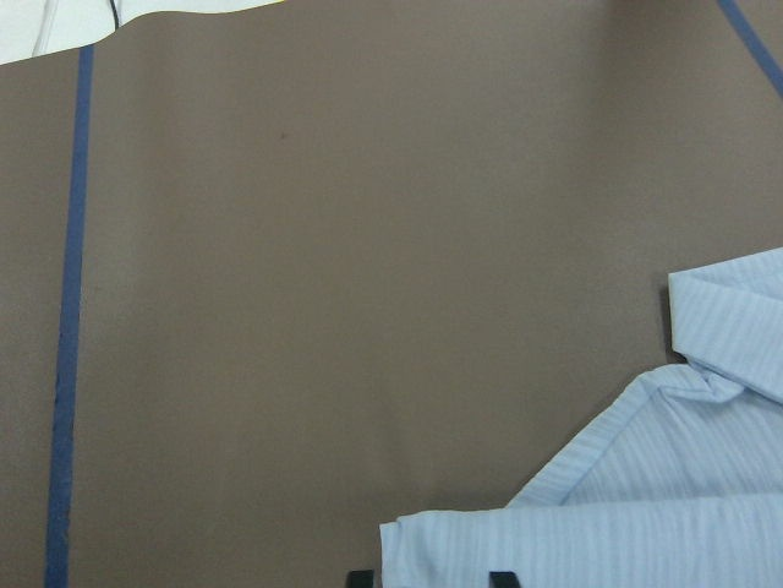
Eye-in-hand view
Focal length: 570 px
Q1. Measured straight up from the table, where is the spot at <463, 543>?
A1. 0.8in

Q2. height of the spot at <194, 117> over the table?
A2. 0.0in

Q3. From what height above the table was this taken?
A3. 9.8in

